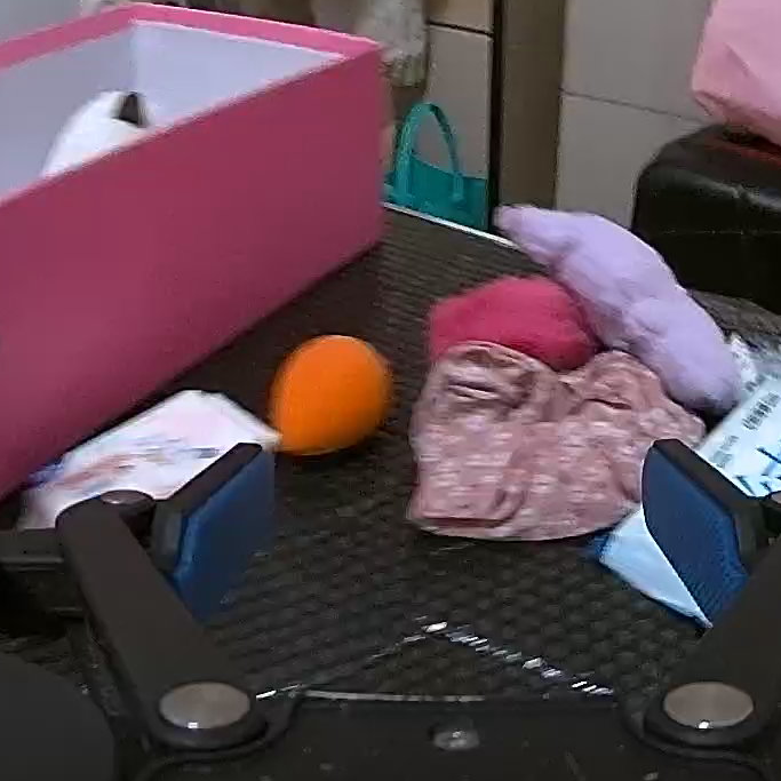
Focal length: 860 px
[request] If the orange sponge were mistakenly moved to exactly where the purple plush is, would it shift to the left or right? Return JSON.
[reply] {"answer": "right"}
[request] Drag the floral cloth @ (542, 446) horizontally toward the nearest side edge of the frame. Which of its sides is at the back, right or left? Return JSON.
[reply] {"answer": "left"}
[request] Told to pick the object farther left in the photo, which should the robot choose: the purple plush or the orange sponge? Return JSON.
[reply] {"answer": "the orange sponge"}
